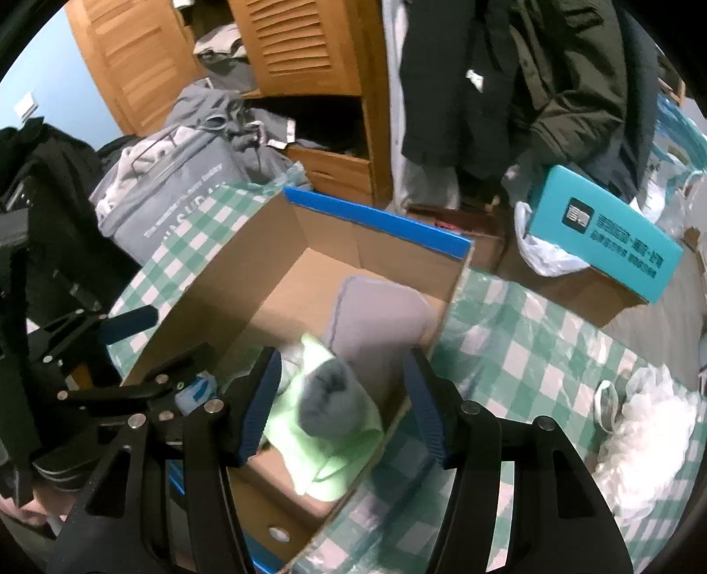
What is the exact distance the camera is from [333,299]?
0.334 m

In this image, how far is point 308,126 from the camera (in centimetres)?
85.7

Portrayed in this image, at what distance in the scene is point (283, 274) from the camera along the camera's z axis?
0.361 m

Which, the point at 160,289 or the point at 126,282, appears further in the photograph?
the point at 126,282

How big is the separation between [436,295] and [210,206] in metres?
0.452

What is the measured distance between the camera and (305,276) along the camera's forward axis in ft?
1.178

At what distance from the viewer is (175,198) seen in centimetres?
45.5

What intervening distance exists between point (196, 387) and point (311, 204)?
231 millimetres

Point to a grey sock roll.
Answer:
[331,402]

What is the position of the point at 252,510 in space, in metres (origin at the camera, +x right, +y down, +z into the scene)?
(-0.087, 0.200, 0.170)

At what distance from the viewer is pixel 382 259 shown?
30.5 cm

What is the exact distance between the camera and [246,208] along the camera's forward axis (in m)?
0.454

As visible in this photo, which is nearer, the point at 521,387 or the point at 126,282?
the point at 521,387

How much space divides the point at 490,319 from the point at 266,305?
0.274 metres

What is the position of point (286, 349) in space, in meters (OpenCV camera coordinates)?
(-0.078, 0.073, 0.307)

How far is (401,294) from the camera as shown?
1.005 ft

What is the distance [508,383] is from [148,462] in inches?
11.47

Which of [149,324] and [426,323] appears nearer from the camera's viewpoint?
[149,324]
